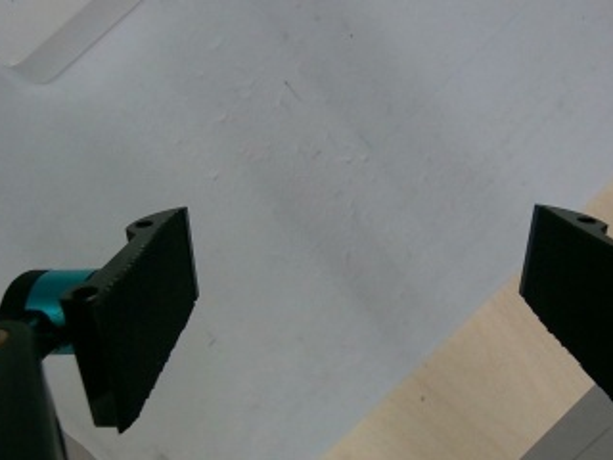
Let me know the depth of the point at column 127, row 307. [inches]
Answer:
Roughly 2.9 inches.
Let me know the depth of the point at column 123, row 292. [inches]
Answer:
Roughly 2.8 inches.
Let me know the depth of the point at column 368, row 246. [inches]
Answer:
Roughly 10.3 inches.
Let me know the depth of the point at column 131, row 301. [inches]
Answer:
Roughly 2.9 inches.
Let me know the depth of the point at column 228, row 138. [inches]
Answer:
Roughly 9.8 inches.
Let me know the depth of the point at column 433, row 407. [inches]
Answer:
Roughly 11.2 inches.
